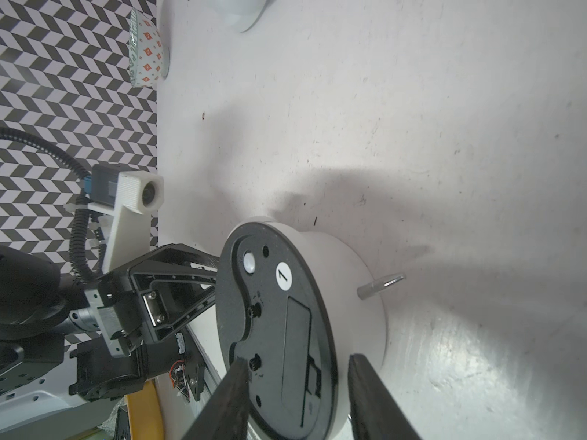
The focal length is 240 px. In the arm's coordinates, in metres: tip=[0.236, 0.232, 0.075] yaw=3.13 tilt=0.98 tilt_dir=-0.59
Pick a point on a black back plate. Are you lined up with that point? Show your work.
Black back plate: at (275, 324)
Where the gripper would land if it went straight down: (296, 364)
Offset right in the picture ≈ -0.013 m
Offset up in the picture ≈ 0.011 m
Picture right, in the arm's axes = (cos(yaw), sin(yaw)) = (cos(3.13), sin(3.13)) = (-1.000, 0.012)
Picture up, in the arm's axes = (-sin(yaw), cos(yaw)) = (-0.012, -1.000)
Move = offset right * picture right + offset up * picture up = -0.013 * (-1.000, 0.012) + 0.011 * (-0.012, -1.000) = (0.013, -0.011) m
Target = tip + move = (0.236, 0.232) + (0.013, -0.011) = (0.249, 0.221) m
Distance to move = sqrt(0.013^2 + (-0.011)^2) = 0.017 m
Lined up (within 0.02 m)? 0.017 < 0.02, so yes
